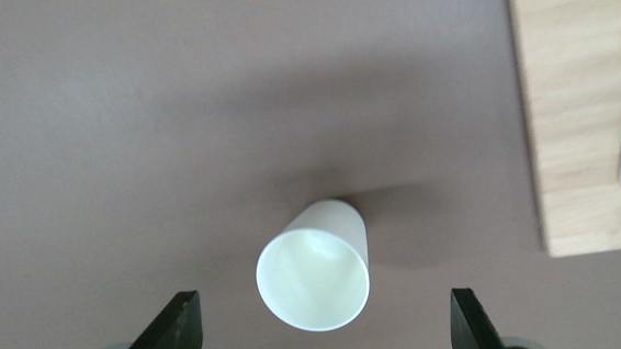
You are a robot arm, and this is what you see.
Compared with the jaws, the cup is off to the left.
